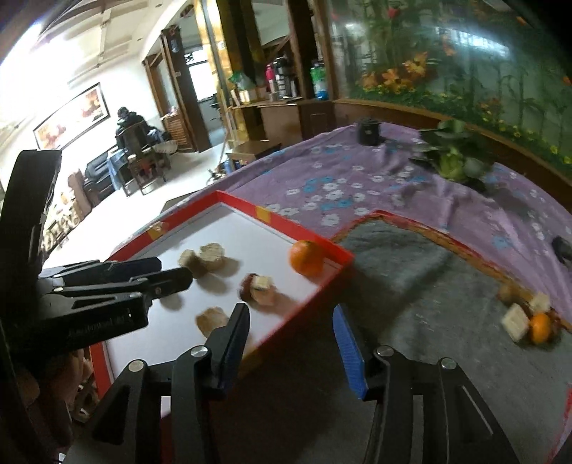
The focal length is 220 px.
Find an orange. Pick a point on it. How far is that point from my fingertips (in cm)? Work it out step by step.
Where the fingertips would meet: at (290, 314), depth ≈ 12.9 cm
Orange: at (306, 255), depth ≈ 19.6 cm
Ahead = object depth - fingertip depth = 19.6 - 12.9 = 6.7 cm
Right of the fingertips ≈ 1.5 cm
Down from the fingertips ≈ -3.5 cm
Total distance = sqrt(ahead^2 + right^2 + down^2) = sqrt(6.7^2 + 1.5^2 + (-3.5)^2) = 7.7 cm
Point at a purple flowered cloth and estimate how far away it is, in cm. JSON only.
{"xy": [326, 181], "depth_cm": 36.0}
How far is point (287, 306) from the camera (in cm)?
19.2
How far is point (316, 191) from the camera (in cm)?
34.0
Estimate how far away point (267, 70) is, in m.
1.448
